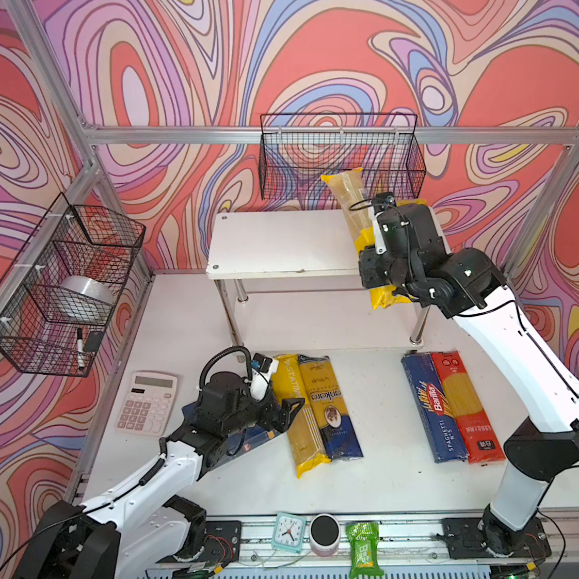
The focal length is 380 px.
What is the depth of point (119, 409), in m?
0.917
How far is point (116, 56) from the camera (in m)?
0.803
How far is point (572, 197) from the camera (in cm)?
99.5
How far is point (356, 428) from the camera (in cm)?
89.9
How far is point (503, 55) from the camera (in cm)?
82.1
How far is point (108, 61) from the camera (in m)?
0.811
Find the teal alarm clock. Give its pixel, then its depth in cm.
(288, 529), 74.3 cm
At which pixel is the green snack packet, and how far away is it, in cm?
(365, 537), 74.3 cm
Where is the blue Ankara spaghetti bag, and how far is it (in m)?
(339, 440), 0.861 m
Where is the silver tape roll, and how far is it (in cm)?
(79, 285), 75.2 cm
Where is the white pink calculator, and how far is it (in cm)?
(146, 410), 90.4 cm
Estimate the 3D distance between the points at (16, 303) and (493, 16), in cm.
107.4
